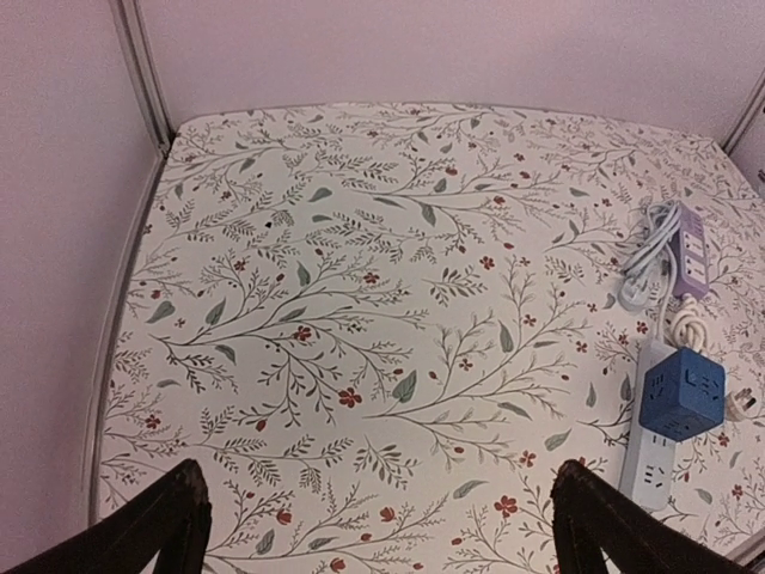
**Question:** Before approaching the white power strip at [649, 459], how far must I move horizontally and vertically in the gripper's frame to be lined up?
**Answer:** Right 24.0 cm; down 17.7 cm.

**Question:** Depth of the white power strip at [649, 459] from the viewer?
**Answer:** 28.3 cm.

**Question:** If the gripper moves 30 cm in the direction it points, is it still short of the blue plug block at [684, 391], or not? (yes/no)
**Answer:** No.

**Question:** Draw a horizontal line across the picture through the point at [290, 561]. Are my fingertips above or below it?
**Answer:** Above.

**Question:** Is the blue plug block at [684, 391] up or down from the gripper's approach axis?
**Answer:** Down.

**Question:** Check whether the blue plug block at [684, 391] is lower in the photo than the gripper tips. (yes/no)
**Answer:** No.

